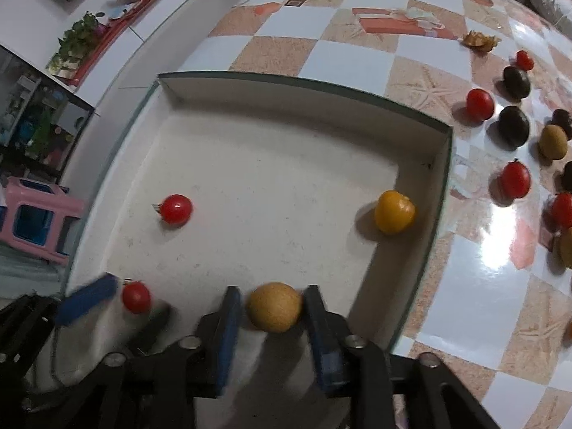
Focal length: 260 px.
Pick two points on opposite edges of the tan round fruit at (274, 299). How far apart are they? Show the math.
True size ≈ 2.4 cm
Opposite edges: (274, 281), (274, 333)
Size in pixels = 333 - 281 = 52 px
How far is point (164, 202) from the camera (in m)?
0.145
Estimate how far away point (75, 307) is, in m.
0.125
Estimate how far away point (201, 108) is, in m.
0.180
